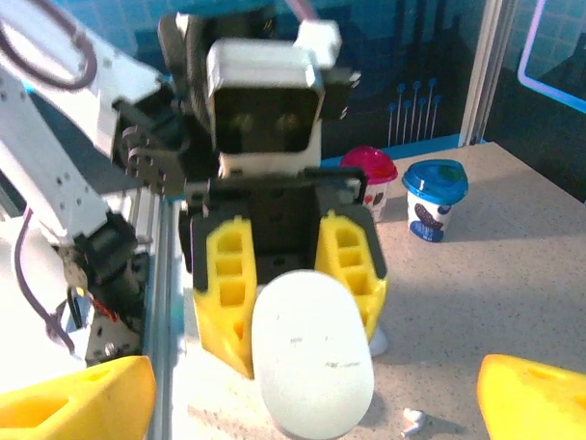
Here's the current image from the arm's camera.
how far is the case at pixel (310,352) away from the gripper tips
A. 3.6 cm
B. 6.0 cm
A. 3.6 cm
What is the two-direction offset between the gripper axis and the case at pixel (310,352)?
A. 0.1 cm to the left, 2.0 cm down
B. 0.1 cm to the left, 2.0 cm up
A. 0.1 cm to the left, 2.0 cm down
